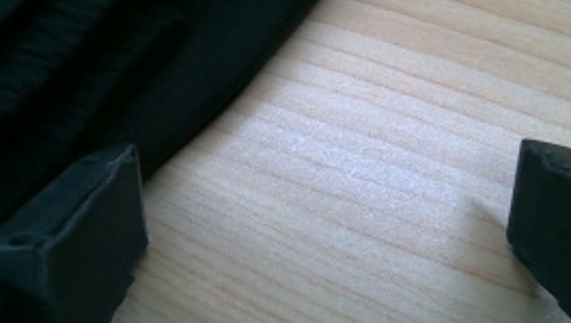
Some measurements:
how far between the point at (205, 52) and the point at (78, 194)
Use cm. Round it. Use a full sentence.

The estimated distance from the point at (78, 194) to the point at (205, 52) is 5 centimeters.

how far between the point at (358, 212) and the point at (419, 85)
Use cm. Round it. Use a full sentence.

The estimated distance from the point at (419, 85) to the point at (358, 212) is 4 centimeters.

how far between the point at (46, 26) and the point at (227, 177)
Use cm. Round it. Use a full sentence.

The estimated distance from the point at (227, 177) to the point at (46, 26) is 5 centimeters.

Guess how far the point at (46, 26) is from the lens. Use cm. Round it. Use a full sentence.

The z-distance from the camera to the point at (46, 26) is 10 centimeters.

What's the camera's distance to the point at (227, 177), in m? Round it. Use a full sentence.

From where the picture was taken, the point at (227, 177) is about 0.12 meters away.

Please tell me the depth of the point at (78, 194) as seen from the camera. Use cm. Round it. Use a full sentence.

The estimated depth of the point at (78, 194) from the camera is 7 centimeters.

